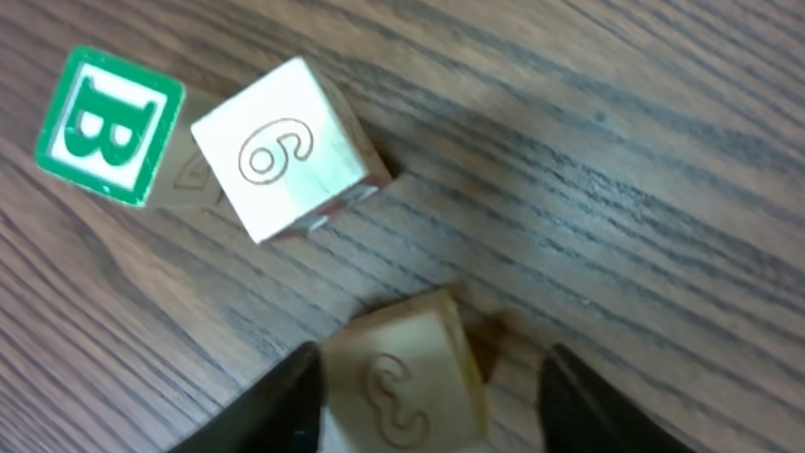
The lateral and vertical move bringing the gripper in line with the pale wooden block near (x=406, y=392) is 0.2 inches to the left and 0.2 inches down.
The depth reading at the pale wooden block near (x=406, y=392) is 3.8 inches.
